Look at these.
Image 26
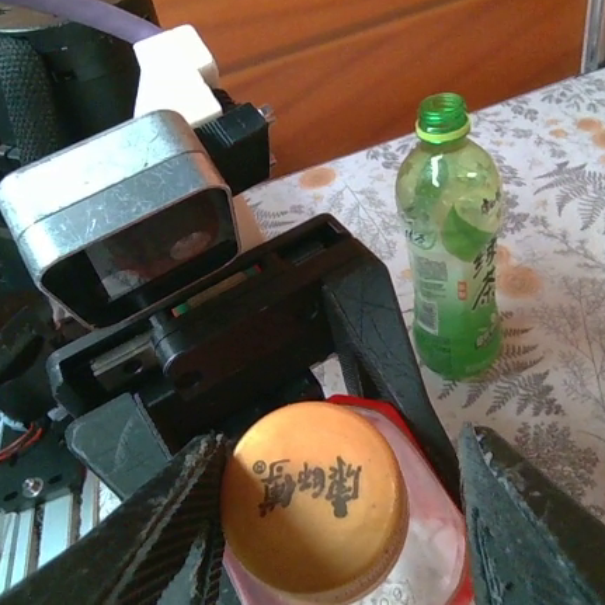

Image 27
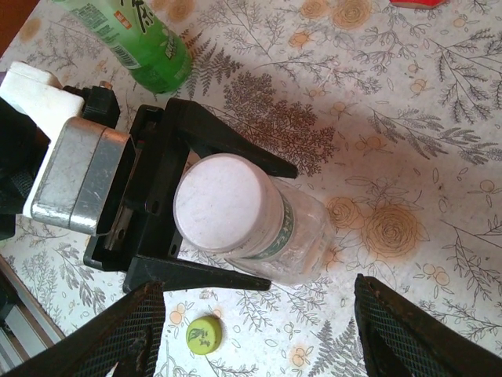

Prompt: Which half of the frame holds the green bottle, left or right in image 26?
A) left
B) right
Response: B) right

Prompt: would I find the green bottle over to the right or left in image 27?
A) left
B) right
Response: A) left

